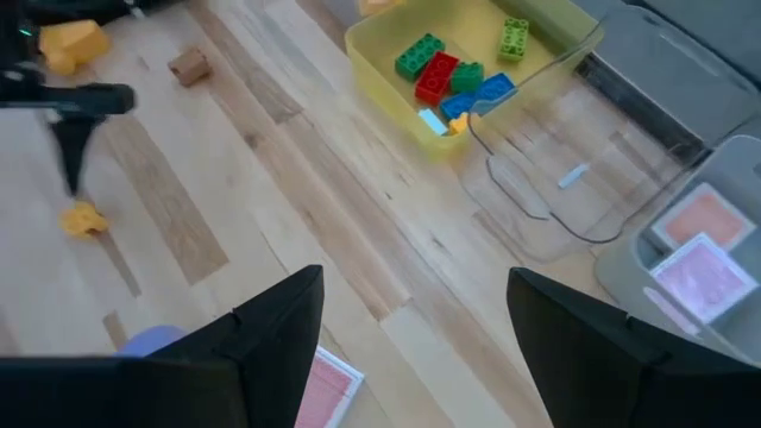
To reach the card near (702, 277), what x, y, z offset in m should be added to the fingertip position? Axes are the camera's: x forward, y left, z up.

(0.259, -0.299, -0.042)

